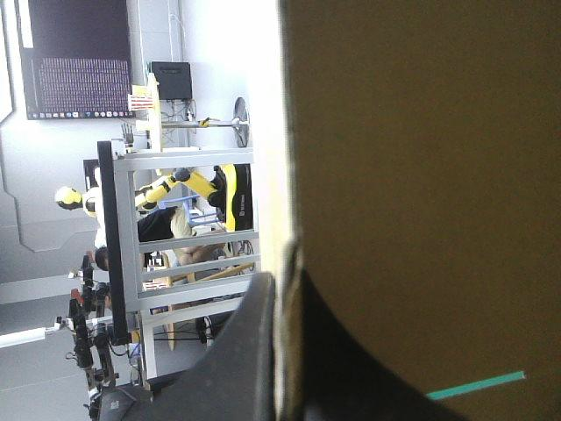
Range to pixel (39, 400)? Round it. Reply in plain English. I'd say 2.3m.
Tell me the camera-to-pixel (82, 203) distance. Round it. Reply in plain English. It's roughly 2.0m from the lens.
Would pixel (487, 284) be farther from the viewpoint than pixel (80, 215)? no
